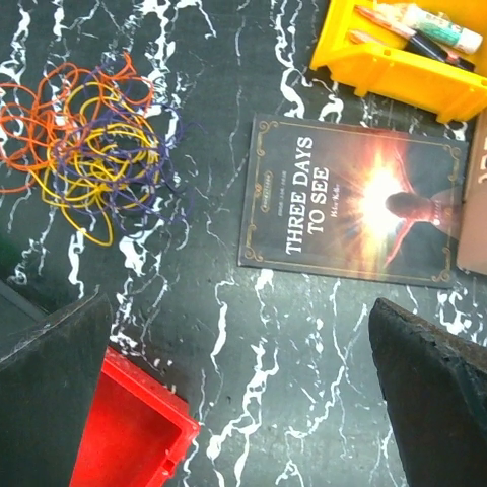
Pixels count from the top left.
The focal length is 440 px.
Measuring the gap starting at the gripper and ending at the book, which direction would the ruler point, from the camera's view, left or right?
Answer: right
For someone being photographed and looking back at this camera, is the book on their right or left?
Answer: left
